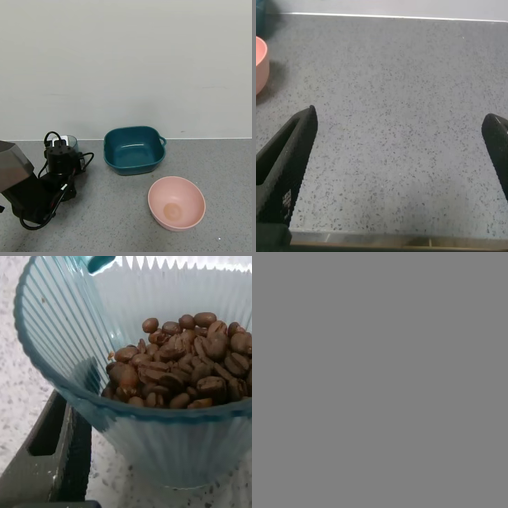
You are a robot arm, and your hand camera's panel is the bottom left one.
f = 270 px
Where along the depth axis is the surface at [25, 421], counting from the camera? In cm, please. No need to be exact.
20
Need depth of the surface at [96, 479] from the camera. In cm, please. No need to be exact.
17
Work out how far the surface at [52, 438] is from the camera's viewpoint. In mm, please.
90
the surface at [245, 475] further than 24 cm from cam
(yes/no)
no
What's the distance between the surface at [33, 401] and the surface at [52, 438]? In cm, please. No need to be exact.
13
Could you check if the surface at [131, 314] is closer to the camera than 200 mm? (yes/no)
yes
